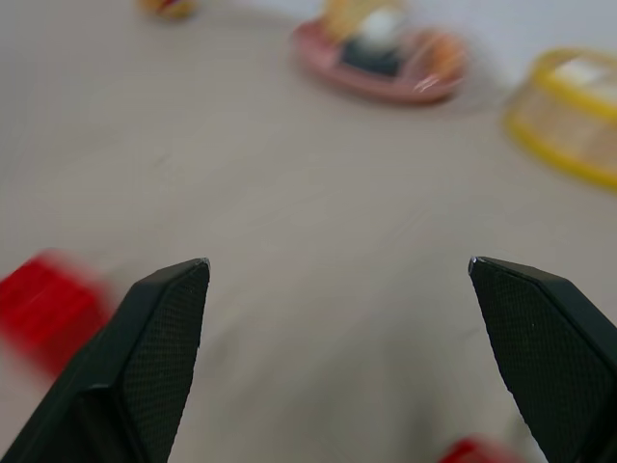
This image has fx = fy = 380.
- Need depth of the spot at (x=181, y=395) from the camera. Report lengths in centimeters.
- roughly 7.8 cm
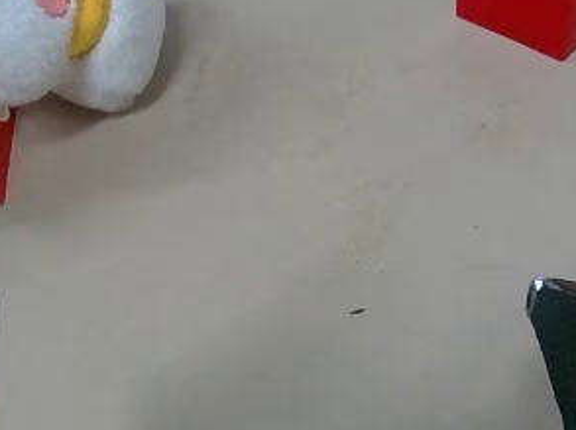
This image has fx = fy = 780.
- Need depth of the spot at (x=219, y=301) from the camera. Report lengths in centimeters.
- roughly 16.3 cm
